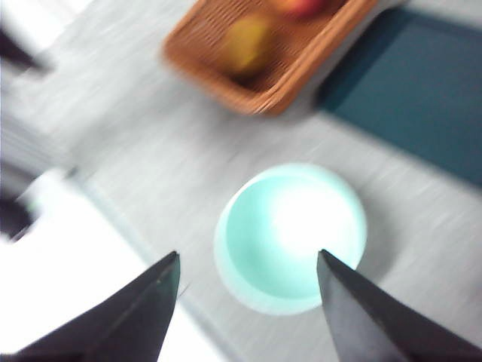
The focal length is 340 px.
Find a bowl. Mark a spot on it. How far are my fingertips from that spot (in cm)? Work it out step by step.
Where the fingertips would meet: at (249, 261), depth ≈ 12.3 cm
Bowl: at (290, 237), depth ≈ 33.1 cm
Ahead = object depth - fingertip depth = 33.1 - 12.3 = 20.8 cm
Right of the fingertips ≈ 4.1 cm
Down from the fingertips ≈ 2.7 cm
Straight-line distance = sqrt(ahead^2 + right^2 + down^2) = sqrt(20.8^2 + 4.1^2 + 2.7^2) = 21.4 cm
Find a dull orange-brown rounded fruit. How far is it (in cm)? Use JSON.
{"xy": [248, 44], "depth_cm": 37.9}
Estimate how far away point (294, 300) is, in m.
0.273
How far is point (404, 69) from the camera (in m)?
0.356
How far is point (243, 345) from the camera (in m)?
0.308
